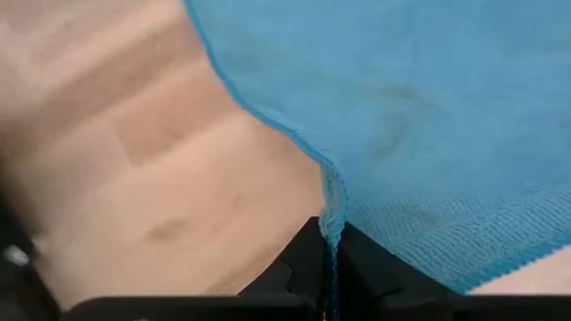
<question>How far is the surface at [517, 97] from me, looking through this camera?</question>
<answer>20.5 centimeters</answer>
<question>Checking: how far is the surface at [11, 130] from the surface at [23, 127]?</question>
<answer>0.8 centimeters</answer>
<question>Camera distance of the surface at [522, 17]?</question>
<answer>21.6 centimeters</answer>
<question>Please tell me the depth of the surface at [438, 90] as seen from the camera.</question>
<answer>21.1 centimeters</answer>
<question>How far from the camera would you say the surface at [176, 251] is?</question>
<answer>23.4 centimeters</answer>
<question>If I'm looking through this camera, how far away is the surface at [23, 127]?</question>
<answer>23.0 centimeters</answer>
